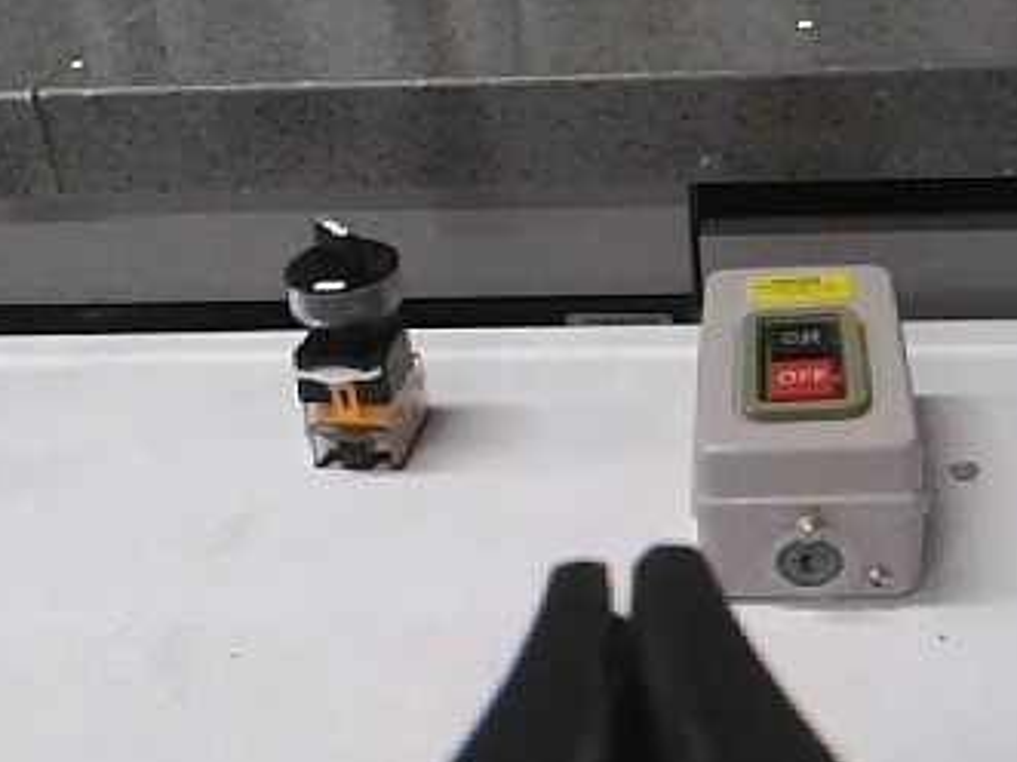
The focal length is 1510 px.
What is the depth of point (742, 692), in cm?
8.9
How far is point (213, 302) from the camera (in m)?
0.565
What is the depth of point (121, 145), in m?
0.522
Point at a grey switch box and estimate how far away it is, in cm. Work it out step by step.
Location: (812, 505)
Edge pixels: (696, 437), (917, 430)
Span in pixels = √((917 - 696)² + (437 - 430)²) = 221 px
Physical span ≈ 5.5 cm
Distance = focal length · physical span / span in pixels = 1510 · 5.5 / 221 = 37.6 cm
